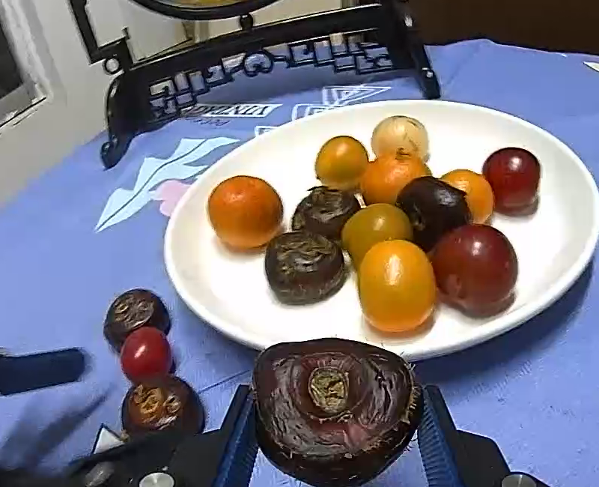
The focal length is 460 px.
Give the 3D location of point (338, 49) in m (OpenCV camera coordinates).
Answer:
(0.041, -0.225, 0.499)

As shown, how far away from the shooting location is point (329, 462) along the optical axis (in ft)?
0.323

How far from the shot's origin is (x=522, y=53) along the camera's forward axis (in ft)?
1.657

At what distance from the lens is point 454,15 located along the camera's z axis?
1.036m

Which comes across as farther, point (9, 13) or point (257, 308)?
point (9, 13)

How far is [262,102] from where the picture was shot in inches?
21.14

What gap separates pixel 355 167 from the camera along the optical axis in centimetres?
29.7

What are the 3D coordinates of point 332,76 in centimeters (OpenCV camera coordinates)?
(3.7, -20.0, 52.3)

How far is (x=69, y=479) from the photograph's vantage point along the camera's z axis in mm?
118

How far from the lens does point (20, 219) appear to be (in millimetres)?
461

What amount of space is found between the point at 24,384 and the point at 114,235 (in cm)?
20.3

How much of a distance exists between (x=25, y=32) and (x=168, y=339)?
4.608 feet

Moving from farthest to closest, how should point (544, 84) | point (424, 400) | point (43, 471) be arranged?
point (544, 84)
point (43, 471)
point (424, 400)

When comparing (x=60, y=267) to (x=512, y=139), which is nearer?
(x=512, y=139)

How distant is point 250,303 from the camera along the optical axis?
24.7cm

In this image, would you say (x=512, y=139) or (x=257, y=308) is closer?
(x=257, y=308)

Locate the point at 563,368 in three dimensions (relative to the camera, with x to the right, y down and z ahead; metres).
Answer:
(0.114, 0.053, 0.172)

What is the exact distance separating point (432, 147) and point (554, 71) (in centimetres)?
25.6

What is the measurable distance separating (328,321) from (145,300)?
107 millimetres

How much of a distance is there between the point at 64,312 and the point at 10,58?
4.360 feet

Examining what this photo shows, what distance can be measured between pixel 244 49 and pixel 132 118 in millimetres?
169

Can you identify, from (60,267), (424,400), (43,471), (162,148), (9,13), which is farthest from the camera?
(9,13)

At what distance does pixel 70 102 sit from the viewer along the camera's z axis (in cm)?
130.7
